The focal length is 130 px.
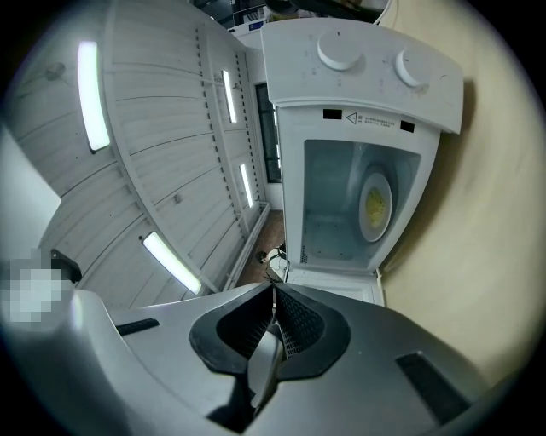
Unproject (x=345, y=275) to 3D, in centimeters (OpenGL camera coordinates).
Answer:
(17.8, -14.3, -27.7)

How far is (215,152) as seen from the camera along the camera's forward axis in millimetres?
2366

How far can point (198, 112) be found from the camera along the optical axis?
1738mm

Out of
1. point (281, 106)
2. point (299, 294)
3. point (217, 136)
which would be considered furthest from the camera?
point (217, 136)

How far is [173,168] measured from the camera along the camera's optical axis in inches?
61.29

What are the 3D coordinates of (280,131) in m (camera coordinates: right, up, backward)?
(0.008, 0.103, -0.137)

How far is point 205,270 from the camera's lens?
225.6 centimetres

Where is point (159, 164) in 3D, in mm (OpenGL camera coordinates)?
(-1550, 717, -1330)

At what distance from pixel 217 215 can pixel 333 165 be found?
2.635m

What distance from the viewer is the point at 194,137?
181.6 centimetres

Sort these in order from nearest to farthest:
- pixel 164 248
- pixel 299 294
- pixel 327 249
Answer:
pixel 299 294 < pixel 327 249 < pixel 164 248

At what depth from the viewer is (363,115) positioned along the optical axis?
0.353 ft

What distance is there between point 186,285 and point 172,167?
171.8cm

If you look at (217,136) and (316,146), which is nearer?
(316,146)

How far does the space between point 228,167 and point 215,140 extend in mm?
621

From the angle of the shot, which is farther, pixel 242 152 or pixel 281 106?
pixel 242 152

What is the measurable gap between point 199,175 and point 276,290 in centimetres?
250.5

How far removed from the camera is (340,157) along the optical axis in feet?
1.147

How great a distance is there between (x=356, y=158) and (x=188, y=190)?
2273 millimetres

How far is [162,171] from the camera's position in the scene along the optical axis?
4.592 ft

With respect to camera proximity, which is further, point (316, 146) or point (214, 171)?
point (214, 171)

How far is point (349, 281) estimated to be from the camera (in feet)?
0.870

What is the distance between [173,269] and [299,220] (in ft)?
5.935
